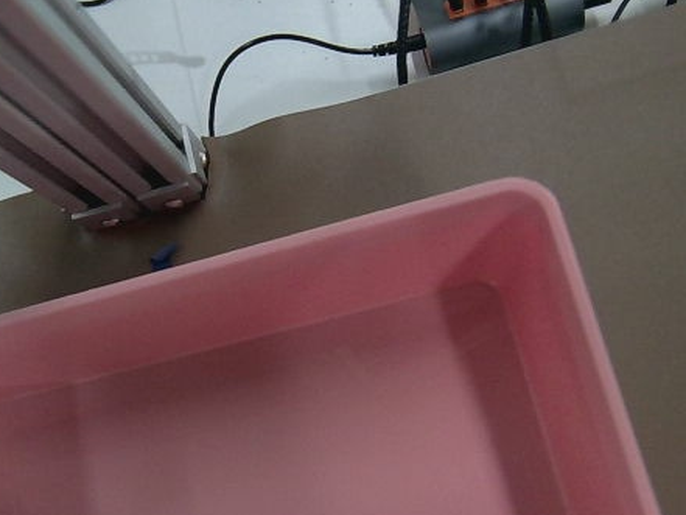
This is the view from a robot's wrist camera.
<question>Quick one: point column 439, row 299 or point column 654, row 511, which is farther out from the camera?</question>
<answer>point column 439, row 299</answer>
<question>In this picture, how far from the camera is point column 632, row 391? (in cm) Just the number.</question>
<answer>31.0</answer>
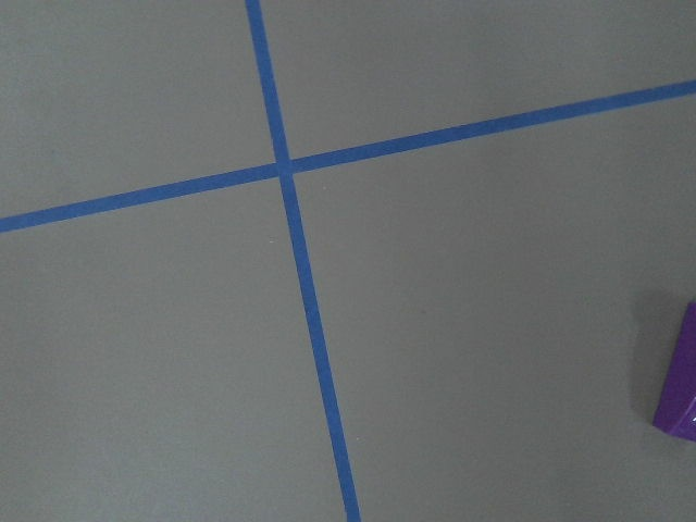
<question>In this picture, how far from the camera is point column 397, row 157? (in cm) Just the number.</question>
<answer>35.6</answer>
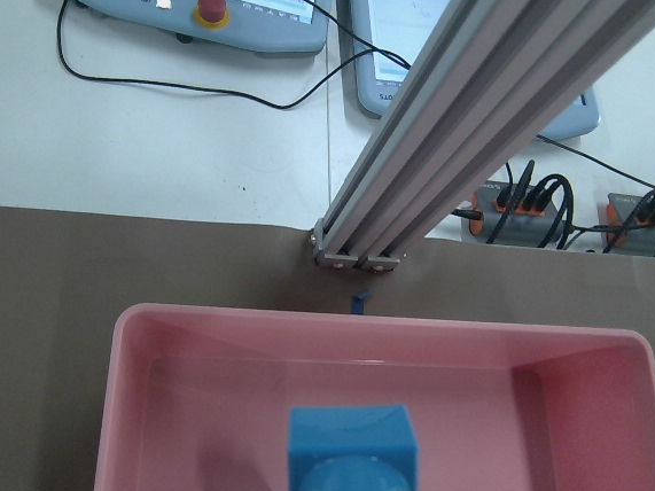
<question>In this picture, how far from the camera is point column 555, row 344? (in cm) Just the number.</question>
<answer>35.8</answer>
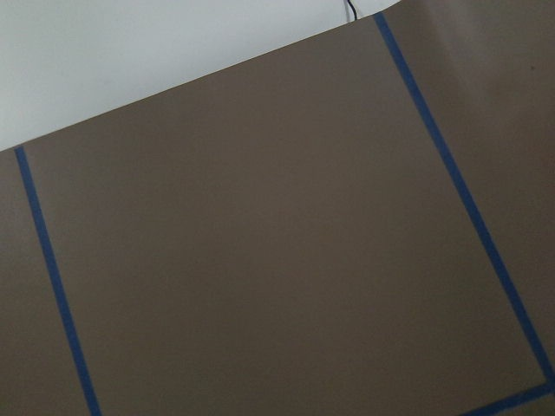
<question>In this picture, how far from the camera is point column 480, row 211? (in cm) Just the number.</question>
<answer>38.1</answer>
